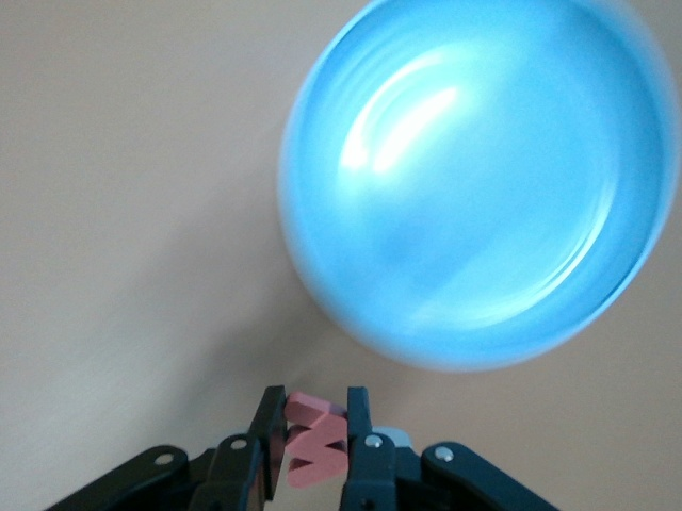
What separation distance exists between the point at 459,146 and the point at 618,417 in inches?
7.82

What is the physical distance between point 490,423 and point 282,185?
0.192m

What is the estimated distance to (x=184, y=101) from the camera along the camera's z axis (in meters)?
0.220

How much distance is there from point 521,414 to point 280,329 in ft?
0.520

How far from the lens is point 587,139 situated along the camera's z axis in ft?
0.728

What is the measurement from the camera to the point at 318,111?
0.679ft

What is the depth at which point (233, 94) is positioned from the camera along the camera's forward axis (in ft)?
0.722

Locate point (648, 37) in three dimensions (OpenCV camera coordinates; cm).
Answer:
(16.5, -11.9, 22.1)

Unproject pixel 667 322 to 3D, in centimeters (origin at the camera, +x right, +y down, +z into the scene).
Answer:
(19.7, 3.9, 24.8)

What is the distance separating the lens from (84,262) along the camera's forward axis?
0.231m

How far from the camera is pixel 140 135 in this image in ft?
0.726

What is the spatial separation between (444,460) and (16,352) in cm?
25.3

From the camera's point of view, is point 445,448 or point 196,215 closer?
point 445,448

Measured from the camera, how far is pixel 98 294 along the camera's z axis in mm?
234

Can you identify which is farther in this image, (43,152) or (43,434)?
(43,434)

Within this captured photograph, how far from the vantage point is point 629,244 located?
21.9cm

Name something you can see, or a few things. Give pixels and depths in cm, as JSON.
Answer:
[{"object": "blue plate", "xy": [480, 182], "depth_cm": 22.8}, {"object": "red letter", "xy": [318, 444], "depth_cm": 14.0}]

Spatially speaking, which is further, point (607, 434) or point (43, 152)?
point (607, 434)
